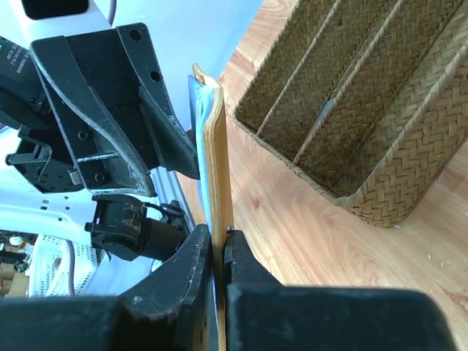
[request] Sideways, where's the brown woven compartment tray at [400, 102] compared to the fingertips, in m? No need to be exact.
[reply] I'd say 0.16 m right.
[request] How far away does the brown woven compartment tray sit from the point where this was shot, in m? No need to be exact.
[reply] Around 0.32 m.
